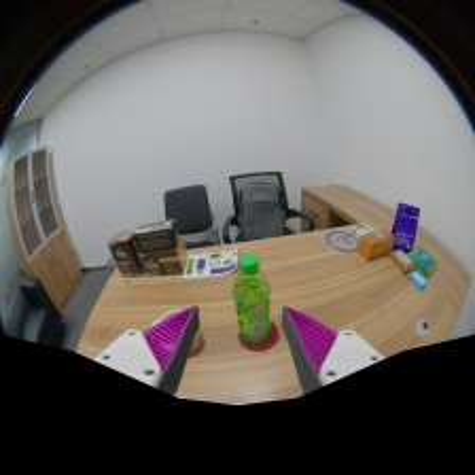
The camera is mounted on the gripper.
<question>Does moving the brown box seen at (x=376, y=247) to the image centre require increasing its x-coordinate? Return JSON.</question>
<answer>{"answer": "no"}</answer>
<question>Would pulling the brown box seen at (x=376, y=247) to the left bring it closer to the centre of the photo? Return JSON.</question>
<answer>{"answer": "yes"}</answer>
